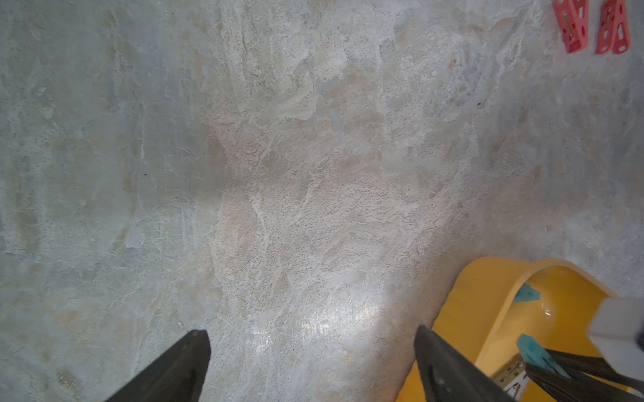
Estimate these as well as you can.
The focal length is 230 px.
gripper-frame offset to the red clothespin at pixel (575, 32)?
Right 28.0 centimeters; up 13.5 centimeters; forward 23.4 centimeters.

